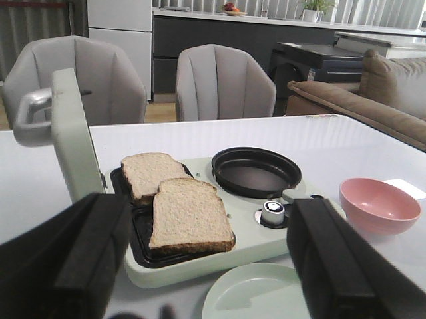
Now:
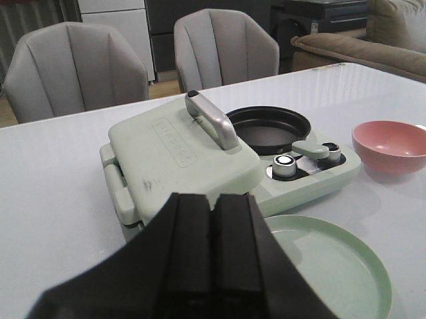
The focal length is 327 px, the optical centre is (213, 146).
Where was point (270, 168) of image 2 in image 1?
[259, 212]
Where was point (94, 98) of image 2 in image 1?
[89, 113]
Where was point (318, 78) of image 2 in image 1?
[308, 125]
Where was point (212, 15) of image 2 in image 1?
[216, 51]
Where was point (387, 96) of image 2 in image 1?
[375, 154]
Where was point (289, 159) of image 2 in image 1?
[278, 207]
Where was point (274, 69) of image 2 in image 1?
[269, 109]
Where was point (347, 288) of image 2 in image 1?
out of view
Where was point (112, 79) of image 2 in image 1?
[111, 97]
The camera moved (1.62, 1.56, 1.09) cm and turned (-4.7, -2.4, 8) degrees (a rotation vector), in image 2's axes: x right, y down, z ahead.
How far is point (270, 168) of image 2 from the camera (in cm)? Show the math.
Match in image 1: (259, 212)
Lens distortion: small
With the camera's turn undone = (259, 212) rotated by (4.7, 2.4, -8) degrees = (279, 177)
Shift in x = 279 - 270 = 9 px, too small to triangulate
Estimated depth ≈ 49.3 cm
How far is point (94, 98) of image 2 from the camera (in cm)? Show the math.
Match in image 1: (89, 113)
Lens distortion: small
With the camera's turn undone = (89, 113) rotated by (4.7, 2.4, -8) degrees = (98, 103)
Shift in y = 103 - 98 = 5 px, too small to triangulate
Estimated depth ≈ 129.7 cm
